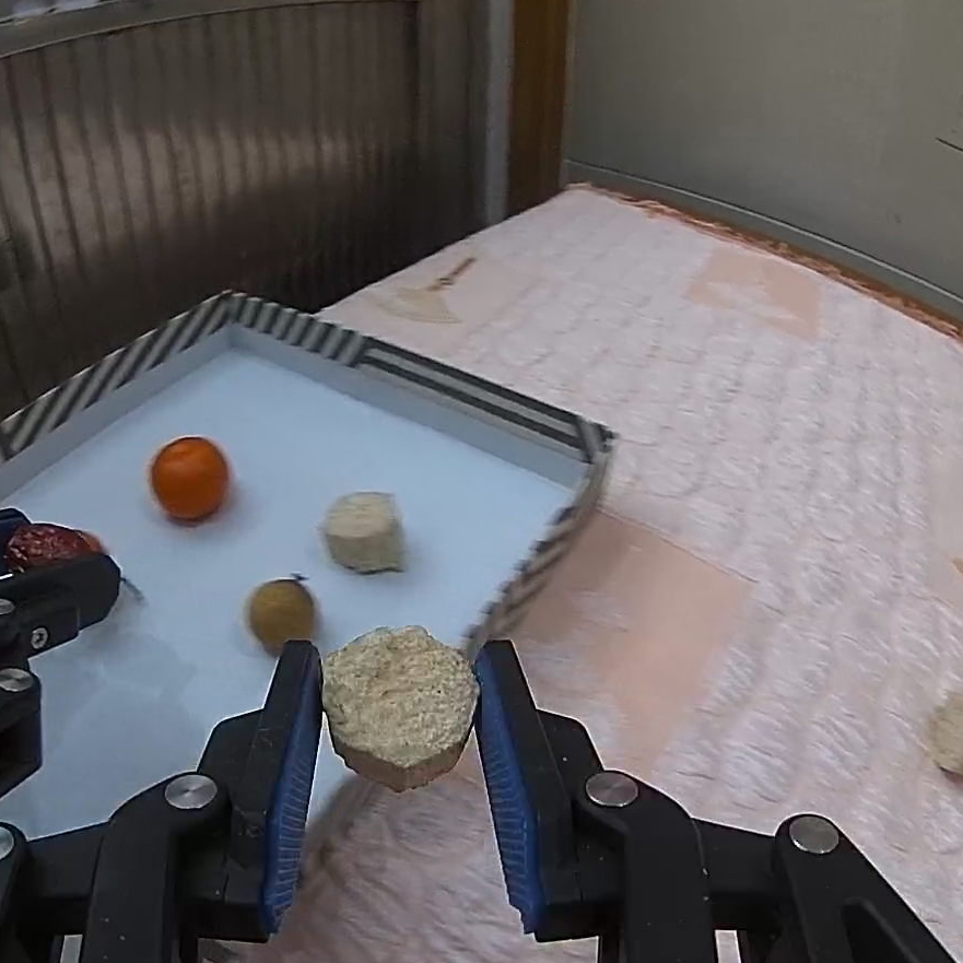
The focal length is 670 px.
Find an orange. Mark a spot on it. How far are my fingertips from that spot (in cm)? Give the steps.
Where the fingertips would meet: at (389, 676), depth ≈ 12.9 cm
Orange: at (188, 472), depth ≈ 25.4 cm
Ahead = object depth − fingertip depth = 25.4 − 12.9 = 12.5 cm
Right of the fingertips ≈ -7.7 cm
Down from the fingertips ≈ -4.3 cm
Distance = √(ahead² + right² + down²) = √(12.5² + (-7.7)² + (-4.3)²) = 15.3 cm
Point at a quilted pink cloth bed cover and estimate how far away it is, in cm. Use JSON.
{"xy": [795, 566], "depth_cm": 24.5}
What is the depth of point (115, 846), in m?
0.065
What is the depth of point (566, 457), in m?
0.272
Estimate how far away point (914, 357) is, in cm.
38.2
